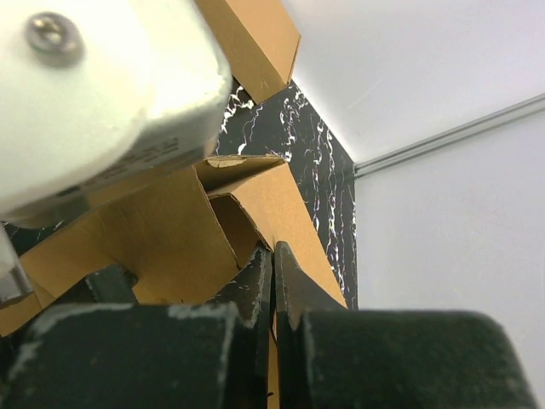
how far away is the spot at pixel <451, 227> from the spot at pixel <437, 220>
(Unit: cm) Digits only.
3.4
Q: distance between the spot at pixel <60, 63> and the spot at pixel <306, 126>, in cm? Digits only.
64.6
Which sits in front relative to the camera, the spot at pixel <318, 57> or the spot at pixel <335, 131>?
spot at pixel <318, 57>
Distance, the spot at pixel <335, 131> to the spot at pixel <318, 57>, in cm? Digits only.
17.6
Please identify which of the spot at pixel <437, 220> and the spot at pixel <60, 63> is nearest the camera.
spot at pixel <60, 63>
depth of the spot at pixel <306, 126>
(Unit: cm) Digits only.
66.5
